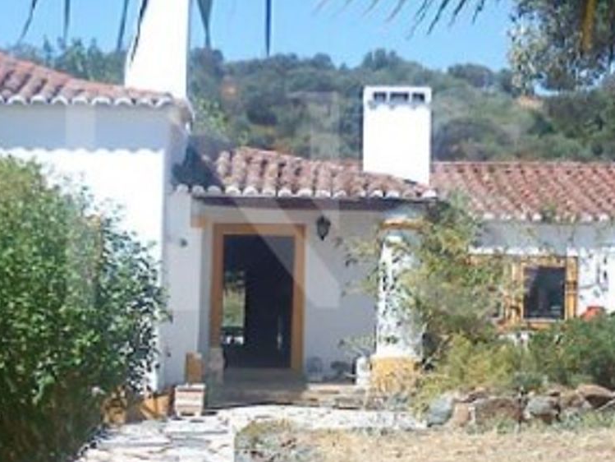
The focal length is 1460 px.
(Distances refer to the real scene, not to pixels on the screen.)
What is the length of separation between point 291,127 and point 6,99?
6587 millimetres

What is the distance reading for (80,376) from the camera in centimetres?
1071

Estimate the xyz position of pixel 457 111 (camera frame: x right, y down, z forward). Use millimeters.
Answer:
(2379, -1896, 23226)

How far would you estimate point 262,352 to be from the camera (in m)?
20.8

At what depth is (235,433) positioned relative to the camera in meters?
13.8

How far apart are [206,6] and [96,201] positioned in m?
12.1

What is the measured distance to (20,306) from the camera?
33.6 feet

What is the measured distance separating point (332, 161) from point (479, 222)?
3.52 m

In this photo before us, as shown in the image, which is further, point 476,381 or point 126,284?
point 476,381

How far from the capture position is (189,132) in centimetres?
1860

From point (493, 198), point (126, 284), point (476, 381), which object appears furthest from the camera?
point (493, 198)

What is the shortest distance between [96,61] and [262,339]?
7.09 m

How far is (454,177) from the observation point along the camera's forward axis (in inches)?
796

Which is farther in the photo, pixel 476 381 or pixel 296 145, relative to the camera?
pixel 296 145

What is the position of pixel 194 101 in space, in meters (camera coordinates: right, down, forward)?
(-1.39, -1.59, 17.86)

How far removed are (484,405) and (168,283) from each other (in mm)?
4344

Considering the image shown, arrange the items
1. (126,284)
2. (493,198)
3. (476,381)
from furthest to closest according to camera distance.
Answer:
(493,198) → (476,381) → (126,284)

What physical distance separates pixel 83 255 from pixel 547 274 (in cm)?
790

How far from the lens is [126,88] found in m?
15.8

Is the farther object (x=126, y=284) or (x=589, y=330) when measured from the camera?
(x=589, y=330)

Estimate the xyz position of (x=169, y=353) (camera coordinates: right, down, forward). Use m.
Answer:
(-1.63, 1.44, 17.26)

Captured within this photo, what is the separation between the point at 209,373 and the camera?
1845 centimetres

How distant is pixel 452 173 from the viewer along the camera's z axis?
811 inches
